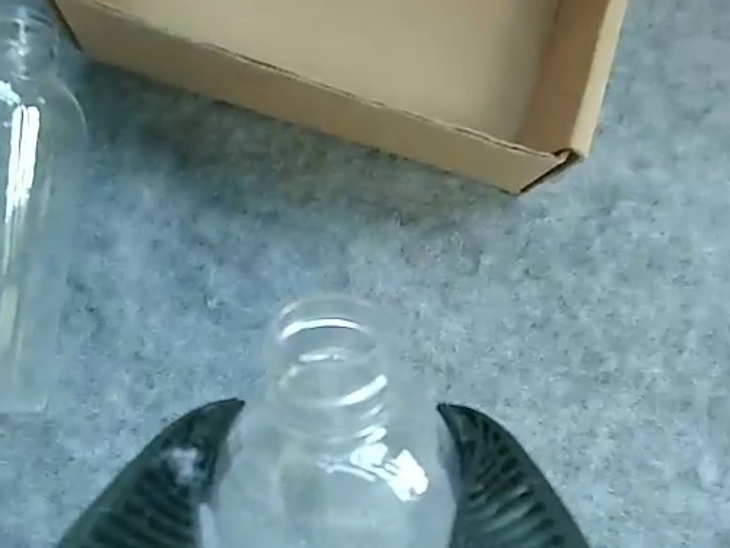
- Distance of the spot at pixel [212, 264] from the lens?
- 205 mm
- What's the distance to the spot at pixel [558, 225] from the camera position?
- 221 mm
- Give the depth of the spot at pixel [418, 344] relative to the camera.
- 209 mm
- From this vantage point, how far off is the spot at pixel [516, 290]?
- 216 mm
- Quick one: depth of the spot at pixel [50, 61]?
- 208 mm
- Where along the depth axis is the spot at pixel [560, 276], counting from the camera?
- 219 mm
